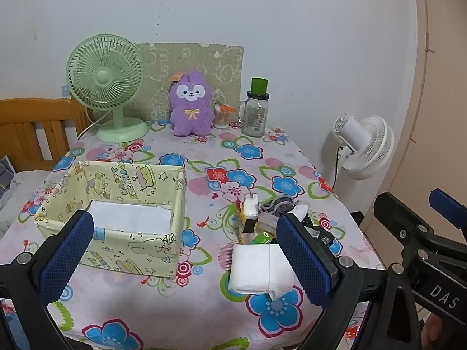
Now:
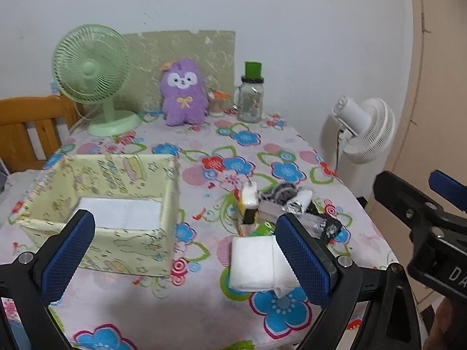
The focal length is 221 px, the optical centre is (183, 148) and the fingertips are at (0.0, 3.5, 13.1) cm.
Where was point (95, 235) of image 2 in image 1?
[106, 236]
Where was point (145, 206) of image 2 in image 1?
[153, 212]
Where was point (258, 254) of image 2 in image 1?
[256, 260]
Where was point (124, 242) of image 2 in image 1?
[138, 244]
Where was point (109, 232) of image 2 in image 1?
[124, 235]
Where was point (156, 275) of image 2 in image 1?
[163, 275]
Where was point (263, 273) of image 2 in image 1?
[259, 277]
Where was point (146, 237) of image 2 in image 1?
[159, 240]
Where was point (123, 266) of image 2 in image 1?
[133, 267]
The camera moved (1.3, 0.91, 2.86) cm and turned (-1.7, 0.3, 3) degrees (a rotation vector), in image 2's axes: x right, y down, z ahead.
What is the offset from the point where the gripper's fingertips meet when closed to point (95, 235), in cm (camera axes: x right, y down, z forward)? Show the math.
Match in image 1: (106, 236)
Lens distortion: too large to triangulate
Estimated depth ~ 20.7 cm
Right of the camera ~ -9.2 cm
Down from the camera ~ 9.1 cm
From the fingertips = (right, down, depth) - fingertips = (-9.2, 9.1, 20.7) - (0.0, 3.5, 13.1) = (-9.2, 5.6, 7.6) cm
Between the fingers? no
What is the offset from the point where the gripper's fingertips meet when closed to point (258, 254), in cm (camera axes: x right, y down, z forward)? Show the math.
Match in image 1: (256, 260)
Lens distortion: too large to triangulate
Estimated depth ~ 23.6 cm
Right of the camera ~ 9.2 cm
Down from the camera ~ 12.9 cm
From the fingertips = (right, down, depth) - fingertips = (9.2, 12.9, 23.6) - (0.0, 3.5, 13.1) = (9.2, 9.4, 10.5) cm
Between the fingers? no
